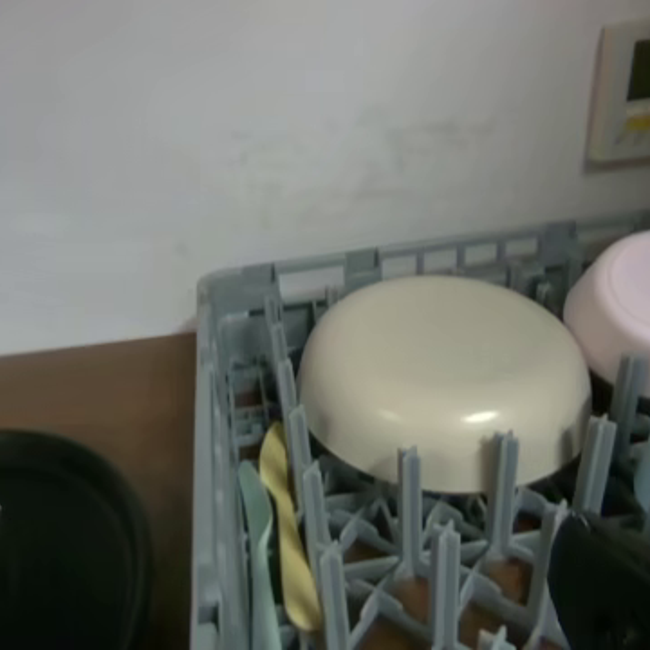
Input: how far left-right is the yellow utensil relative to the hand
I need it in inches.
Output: 0.3 to the right
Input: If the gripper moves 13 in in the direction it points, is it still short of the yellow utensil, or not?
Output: Nope.
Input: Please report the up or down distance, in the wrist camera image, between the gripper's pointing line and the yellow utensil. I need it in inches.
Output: 7.4 down
